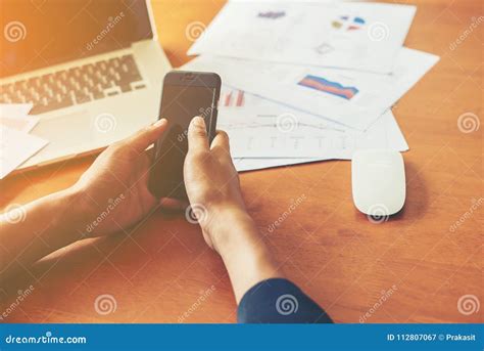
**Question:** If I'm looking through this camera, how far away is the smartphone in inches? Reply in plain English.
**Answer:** I'd say 36.6 inches.

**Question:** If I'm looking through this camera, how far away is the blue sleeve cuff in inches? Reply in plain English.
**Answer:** I'd say 30.6 inches.

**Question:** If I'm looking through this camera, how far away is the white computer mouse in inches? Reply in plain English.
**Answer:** I'd say 35.0 inches.

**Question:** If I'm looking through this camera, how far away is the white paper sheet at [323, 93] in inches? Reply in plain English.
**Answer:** I'd say 41.0 inches.

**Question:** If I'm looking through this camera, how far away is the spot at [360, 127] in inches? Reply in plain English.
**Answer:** I'd say 38.8 inches.

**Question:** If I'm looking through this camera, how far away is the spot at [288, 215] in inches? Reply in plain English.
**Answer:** I'd say 35.2 inches.

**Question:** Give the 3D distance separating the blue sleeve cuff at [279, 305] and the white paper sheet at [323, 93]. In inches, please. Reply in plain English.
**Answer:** Roughly 13.7 inches in a straight line.

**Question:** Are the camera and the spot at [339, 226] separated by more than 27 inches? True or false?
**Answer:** True

